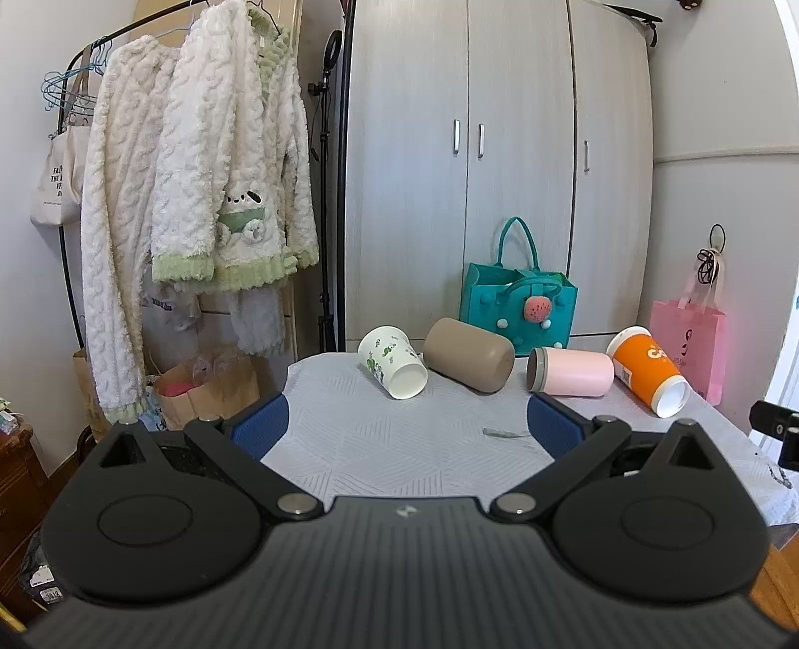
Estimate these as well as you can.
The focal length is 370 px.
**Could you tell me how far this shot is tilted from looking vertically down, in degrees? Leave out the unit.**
70

